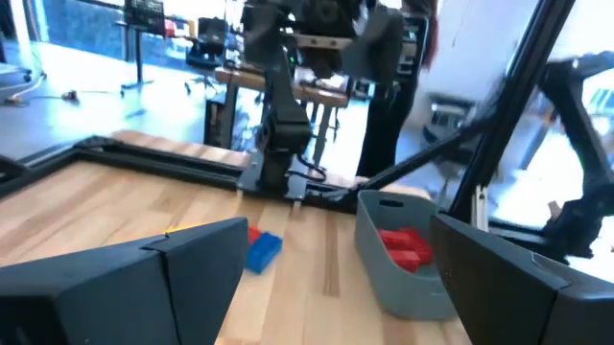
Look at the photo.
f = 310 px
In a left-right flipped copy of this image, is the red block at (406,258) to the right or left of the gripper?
Left

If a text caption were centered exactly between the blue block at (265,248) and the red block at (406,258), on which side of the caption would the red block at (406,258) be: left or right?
Right

